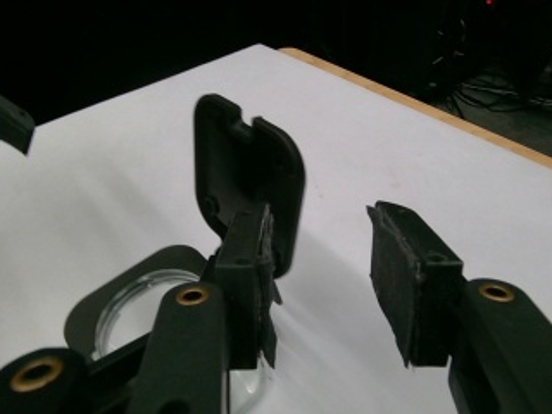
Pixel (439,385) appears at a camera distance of 22 cm.
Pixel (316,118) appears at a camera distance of 44 cm.
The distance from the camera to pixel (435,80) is 158 cm.
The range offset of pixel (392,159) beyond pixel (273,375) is 14 cm.
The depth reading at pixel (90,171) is 40 cm.
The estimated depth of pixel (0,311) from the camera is 29 cm.
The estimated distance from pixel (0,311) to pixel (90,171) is 16 cm.
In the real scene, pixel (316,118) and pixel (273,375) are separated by 29 cm, point to point.
